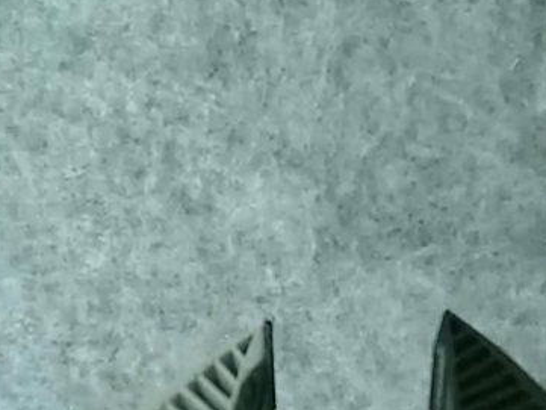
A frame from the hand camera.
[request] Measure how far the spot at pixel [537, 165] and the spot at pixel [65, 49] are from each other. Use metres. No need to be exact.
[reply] 0.10
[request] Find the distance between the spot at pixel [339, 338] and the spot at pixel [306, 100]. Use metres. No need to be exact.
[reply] 0.05
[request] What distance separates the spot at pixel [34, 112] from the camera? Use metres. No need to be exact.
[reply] 0.15
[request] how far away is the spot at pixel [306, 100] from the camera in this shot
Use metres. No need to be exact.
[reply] 0.14
